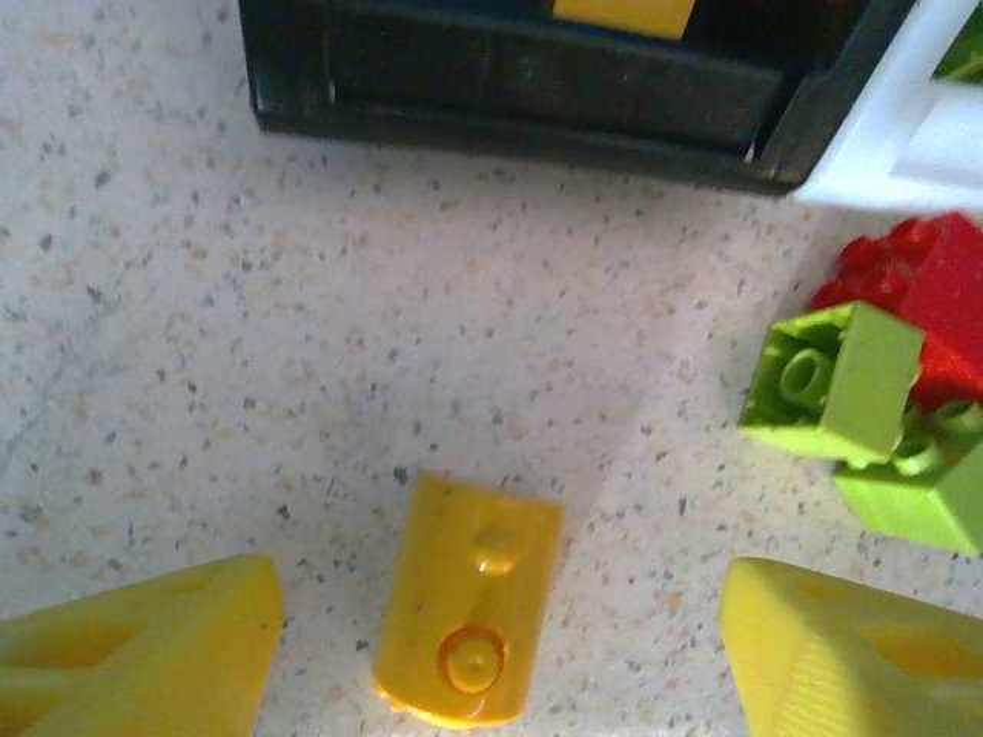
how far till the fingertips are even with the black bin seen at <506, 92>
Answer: 6.2 cm more.
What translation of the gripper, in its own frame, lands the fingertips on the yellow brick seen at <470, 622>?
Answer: The gripper should go 0.6 cm to the left, 2.5 cm down and 1.4 cm forward.
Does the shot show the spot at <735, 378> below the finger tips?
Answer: Nope.
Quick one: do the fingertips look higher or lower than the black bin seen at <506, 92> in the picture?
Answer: The fingertips are lower in the picture.
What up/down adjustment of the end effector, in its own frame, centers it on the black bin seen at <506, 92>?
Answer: The gripper's vertical error to the black bin seen at <506, 92>, expressed in its own frame, is 6.8 cm up.
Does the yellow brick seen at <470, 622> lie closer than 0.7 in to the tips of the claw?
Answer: nope
